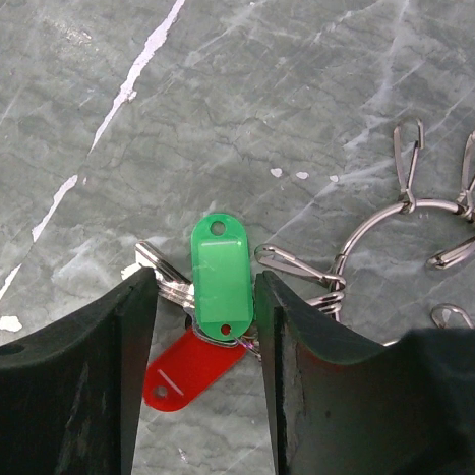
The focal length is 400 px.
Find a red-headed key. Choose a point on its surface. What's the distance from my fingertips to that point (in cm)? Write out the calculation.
Where the fingertips would meet: at (212, 273), depth ≈ 14.9 cm
Red-headed key: at (188, 373), depth ≈ 15.6 cm
Forward = object depth - fingertip depth = 15.6 - 14.9 = 0.7 cm
Right of the fingertips ≈ -1.0 cm
Down from the fingertips ≈ 4.0 cm
Straight-line distance = √(forward² + right² + down²) = √(0.7² + (-1.0)² + 4.0²) = 4.2 cm
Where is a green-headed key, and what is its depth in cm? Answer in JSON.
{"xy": [221, 272], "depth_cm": 14.7}
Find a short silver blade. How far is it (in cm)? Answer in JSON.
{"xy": [161, 266], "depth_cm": 15.8}
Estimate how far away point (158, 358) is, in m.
0.155
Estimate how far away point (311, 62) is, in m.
0.165
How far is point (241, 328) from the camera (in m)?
0.148
